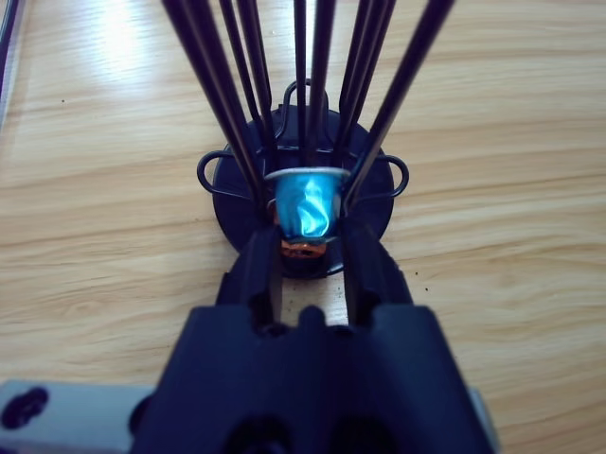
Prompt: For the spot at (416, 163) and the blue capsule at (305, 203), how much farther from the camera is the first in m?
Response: 0.084 m

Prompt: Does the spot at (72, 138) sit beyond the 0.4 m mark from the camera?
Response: no

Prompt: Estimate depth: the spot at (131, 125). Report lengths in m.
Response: 0.183 m

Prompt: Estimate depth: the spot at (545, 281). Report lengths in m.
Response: 0.175 m

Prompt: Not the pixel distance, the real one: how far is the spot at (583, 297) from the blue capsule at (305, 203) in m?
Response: 0.195 m

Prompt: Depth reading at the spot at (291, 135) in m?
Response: 0.174 m

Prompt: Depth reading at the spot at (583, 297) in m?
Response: 0.173 m

